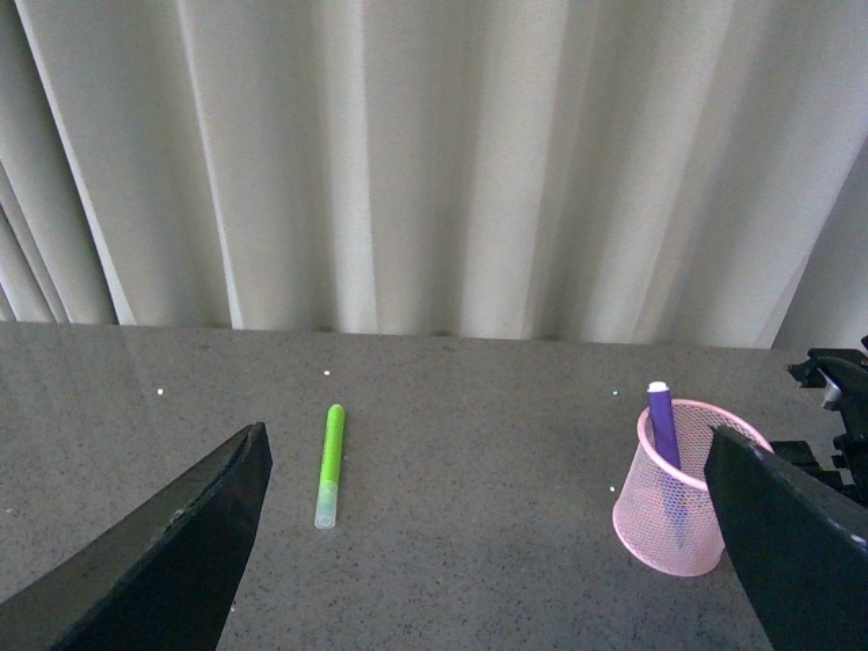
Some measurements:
Which way must you shift to be aligned with the purple pen: left or right?
(a) left
(b) right
b
How far forward until the jaws are level with the purple pen?
(a) 23.1 cm
(b) 186.0 cm
(c) 46.2 cm
(d) 92.7 cm
a
